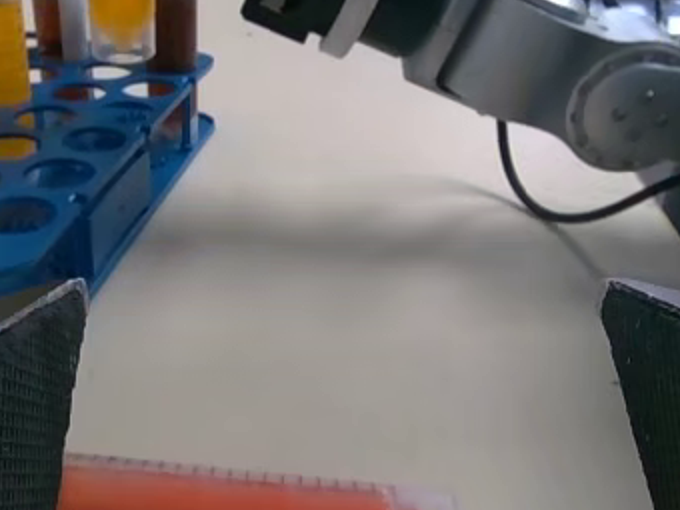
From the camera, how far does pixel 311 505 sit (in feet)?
0.656

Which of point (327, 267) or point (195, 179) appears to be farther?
point (195, 179)

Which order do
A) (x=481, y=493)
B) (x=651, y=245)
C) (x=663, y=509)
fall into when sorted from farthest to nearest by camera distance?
(x=651, y=245) > (x=481, y=493) > (x=663, y=509)

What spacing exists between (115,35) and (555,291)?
0.708 feet

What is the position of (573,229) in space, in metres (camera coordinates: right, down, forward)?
(0.112, -0.013, 0.390)

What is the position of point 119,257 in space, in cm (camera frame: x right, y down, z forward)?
(-9.4, 0.1, 32.9)

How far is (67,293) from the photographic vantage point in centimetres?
9.3

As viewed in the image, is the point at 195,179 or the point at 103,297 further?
the point at 195,179

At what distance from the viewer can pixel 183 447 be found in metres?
0.243

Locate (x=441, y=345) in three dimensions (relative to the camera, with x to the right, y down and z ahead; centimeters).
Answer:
(3.7, 3.4, 30.1)

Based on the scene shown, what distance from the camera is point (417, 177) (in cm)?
42.5

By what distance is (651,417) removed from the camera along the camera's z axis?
9.2cm

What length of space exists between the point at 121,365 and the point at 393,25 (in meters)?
0.164

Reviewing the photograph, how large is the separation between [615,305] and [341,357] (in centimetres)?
19.6

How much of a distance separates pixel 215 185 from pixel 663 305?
0.331 metres

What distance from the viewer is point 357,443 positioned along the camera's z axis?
0.829ft

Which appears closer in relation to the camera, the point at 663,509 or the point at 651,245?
the point at 663,509

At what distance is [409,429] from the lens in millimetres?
261

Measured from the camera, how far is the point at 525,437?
26.2cm

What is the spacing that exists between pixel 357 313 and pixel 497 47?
0.117 m

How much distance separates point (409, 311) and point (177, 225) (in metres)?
0.118

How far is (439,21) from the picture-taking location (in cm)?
30.5

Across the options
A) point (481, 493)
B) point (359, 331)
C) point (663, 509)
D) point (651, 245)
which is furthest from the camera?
point (651, 245)
